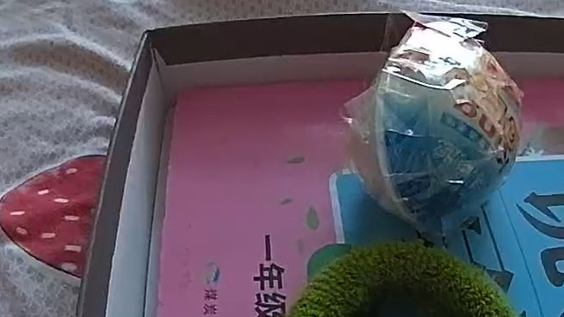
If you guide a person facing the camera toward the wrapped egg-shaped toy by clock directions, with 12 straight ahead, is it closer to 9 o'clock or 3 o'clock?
9 o'clock
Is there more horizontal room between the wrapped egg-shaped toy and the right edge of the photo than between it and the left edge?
No
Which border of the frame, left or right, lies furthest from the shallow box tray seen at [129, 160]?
Right
